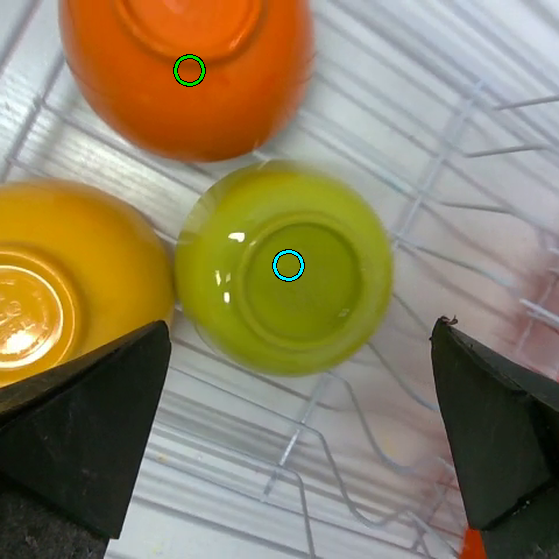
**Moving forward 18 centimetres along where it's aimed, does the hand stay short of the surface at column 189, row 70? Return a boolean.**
False

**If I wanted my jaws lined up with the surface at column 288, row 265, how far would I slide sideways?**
Left: 0.6 centimetres.

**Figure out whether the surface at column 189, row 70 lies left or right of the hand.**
Left.

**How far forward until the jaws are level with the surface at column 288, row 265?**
4.6 centimetres.

